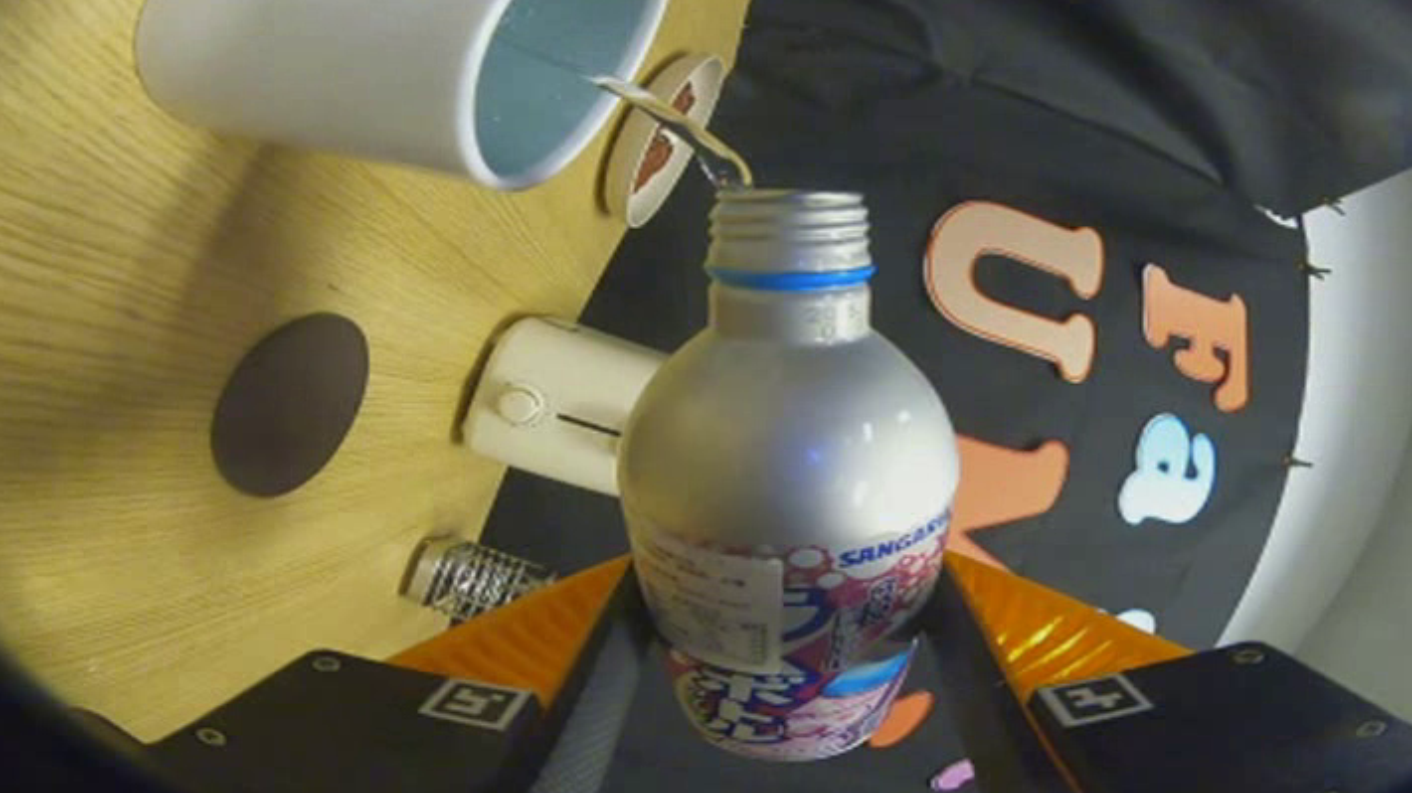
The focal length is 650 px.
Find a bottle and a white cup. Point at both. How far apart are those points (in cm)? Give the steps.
Bottle: at (792, 468), depth ≈ 9.9 cm
White cup: at (384, 24), depth ≈ 6.8 cm
Gap in the image plane ≈ 9.1 cm
Depth gap = 9.9 - 6.8 = 3.1 cm
Distance = √(gap in the image plane² + depth gap²) = √(9.1² + 3.1²) = 9.6 cm
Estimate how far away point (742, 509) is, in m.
0.099
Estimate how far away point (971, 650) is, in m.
0.101
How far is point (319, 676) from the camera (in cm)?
6.7
